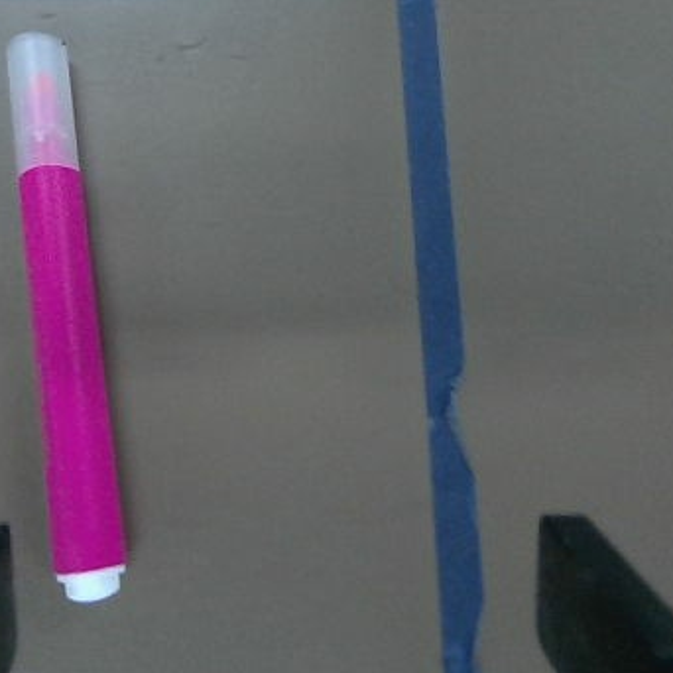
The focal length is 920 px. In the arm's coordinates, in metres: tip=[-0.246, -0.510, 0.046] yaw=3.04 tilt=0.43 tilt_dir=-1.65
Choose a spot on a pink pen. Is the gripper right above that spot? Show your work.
Pink pen: at (83, 489)
Spot straight below the gripper: (259, 540)
Error right in the picture ≈ -0.038 m
Error up in the picture ≈ 0.012 m
Picture right, in the arm's axes = (cos(yaw), sin(yaw)) = (cos(3.04), sin(3.04)) = (-0.995, 0.101)
Picture up, in the arm's axes = (-sin(yaw), cos(yaw)) = (-0.101, -0.995)
Move = error right × picture right + error up × picture up = -0.038 × (-0.995, 0.101) + 0.012 × (-0.101, -0.995) = (0.037, -0.016) m
Target = tip + move = (-0.246, -0.510) + (0.037, -0.016) = (-0.209, -0.526) m
Distance to move = √(0.037² + (-0.016)²) = 0.040 m
Lined up (within 0.02 m)? 0.040 ≥ 0.02, so no
